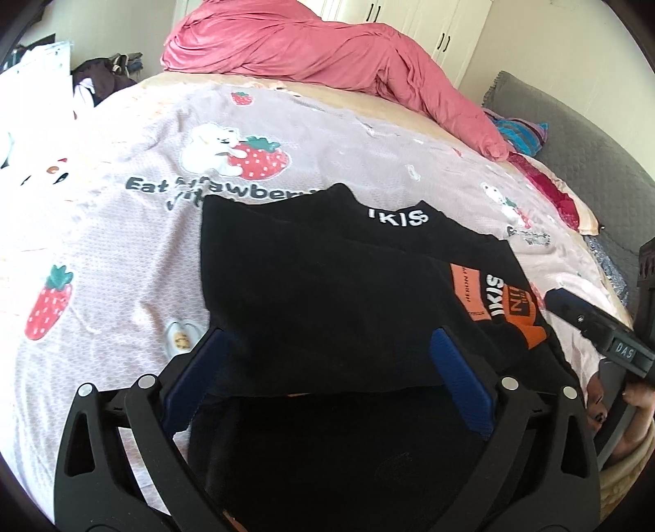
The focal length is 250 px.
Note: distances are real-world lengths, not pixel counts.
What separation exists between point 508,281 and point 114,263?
0.423 m

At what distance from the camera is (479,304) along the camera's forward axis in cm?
22.7

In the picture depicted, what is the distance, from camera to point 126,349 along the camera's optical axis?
12.0 centimetres

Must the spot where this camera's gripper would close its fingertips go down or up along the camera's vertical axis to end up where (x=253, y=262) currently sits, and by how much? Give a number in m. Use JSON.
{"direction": "up", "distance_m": 0.034}

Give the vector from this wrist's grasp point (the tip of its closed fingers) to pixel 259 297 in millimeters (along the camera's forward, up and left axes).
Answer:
(35, 10, 46)

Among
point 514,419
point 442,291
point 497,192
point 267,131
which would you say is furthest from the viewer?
point 497,192

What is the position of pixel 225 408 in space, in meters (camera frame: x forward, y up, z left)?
(0.109, -0.078, 0.054)

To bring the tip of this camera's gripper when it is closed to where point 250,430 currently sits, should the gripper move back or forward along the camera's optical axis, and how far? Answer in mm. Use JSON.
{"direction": "back", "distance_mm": 24}

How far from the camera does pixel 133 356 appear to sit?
0.118 m

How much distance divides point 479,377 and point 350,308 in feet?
0.390

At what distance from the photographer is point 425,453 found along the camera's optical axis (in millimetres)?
114

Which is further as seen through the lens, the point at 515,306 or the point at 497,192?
the point at 497,192

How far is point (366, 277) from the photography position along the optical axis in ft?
0.679

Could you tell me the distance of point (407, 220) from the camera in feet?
0.940

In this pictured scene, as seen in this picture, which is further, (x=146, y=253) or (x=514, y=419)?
(x=146, y=253)

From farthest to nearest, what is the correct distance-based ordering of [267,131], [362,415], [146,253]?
[267,131] → [146,253] → [362,415]

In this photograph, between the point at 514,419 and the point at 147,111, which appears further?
the point at 147,111

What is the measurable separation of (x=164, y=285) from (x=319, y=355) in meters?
0.123

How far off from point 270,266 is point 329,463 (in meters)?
0.140

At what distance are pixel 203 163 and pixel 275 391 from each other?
0.267 m

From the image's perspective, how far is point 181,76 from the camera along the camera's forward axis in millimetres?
668

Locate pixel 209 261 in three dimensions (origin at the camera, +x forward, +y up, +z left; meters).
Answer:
(0.170, 0.000, 0.085)

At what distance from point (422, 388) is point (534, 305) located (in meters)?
0.199

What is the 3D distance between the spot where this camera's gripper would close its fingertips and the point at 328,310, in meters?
0.044

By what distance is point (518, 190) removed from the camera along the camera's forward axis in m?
0.611

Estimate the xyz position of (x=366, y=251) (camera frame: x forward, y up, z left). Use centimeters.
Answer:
(23.0, 0.9, -3.6)

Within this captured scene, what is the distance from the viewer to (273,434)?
10.9cm
